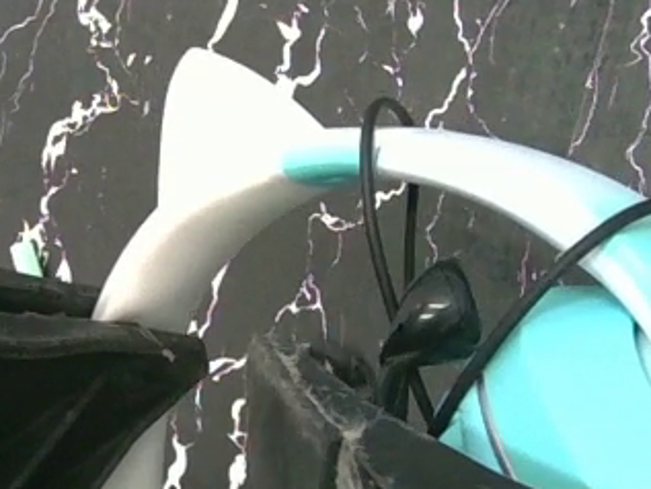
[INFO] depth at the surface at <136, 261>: 20.1 centimeters.
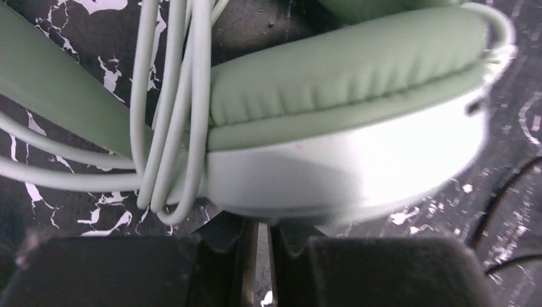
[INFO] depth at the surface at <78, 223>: 15.1 centimeters.
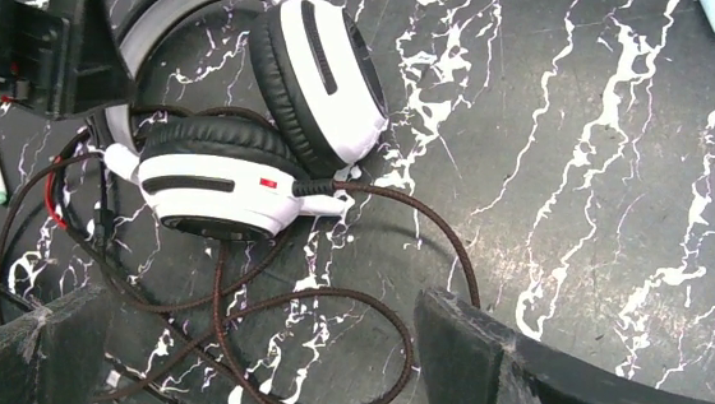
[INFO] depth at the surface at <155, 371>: 34.9 centimeters.
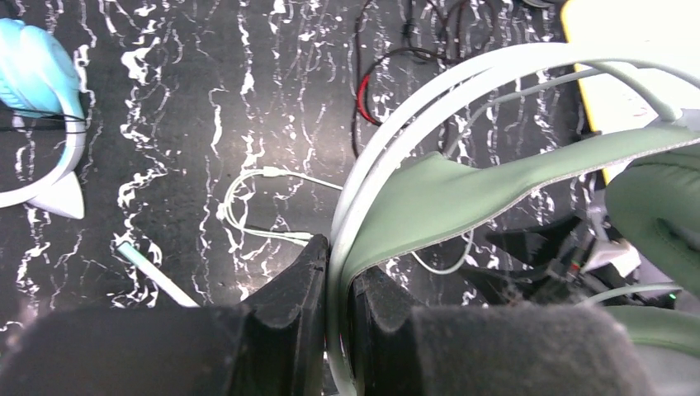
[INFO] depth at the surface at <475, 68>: 10.5 centimeters.
